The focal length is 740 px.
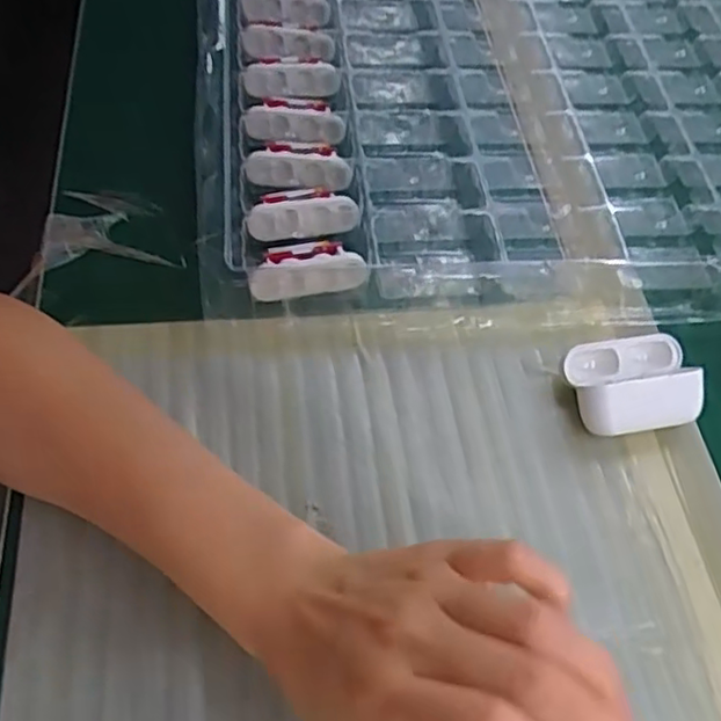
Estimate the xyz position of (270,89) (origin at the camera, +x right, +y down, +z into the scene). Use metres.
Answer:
(-0.058, -0.177, 0.498)

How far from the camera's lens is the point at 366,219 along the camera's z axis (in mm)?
419

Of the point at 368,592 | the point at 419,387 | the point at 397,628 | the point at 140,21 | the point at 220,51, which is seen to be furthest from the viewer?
the point at 140,21

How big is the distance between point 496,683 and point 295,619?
3.28 inches

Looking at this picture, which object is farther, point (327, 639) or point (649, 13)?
point (649, 13)

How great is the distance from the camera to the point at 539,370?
394 millimetres

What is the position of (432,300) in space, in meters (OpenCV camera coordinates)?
(0.041, -0.033, 0.417)

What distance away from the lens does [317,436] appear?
356 millimetres

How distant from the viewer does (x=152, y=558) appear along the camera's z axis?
11.51 inches

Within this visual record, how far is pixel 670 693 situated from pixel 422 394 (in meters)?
0.177

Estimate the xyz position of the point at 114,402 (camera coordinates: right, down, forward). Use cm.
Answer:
(-10.2, 1.8, 30.9)

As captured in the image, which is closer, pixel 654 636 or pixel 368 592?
pixel 368 592

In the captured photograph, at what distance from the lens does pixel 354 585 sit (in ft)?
0.806

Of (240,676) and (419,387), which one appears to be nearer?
(240,676)

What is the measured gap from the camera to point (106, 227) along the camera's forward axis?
43.6 centimetres

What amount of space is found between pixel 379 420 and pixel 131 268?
0.548 ft

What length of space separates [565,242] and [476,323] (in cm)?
9.4

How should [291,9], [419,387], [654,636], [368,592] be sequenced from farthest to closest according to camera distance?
1. [291,9]
2. [419,387]
3. [654,636]
4. [368,592]

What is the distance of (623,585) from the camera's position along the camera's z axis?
0.328 metres

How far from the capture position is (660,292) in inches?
17.15

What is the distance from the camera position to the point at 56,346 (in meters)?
0.321

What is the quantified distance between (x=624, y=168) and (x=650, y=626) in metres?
0.297

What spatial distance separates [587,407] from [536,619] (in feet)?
0.595
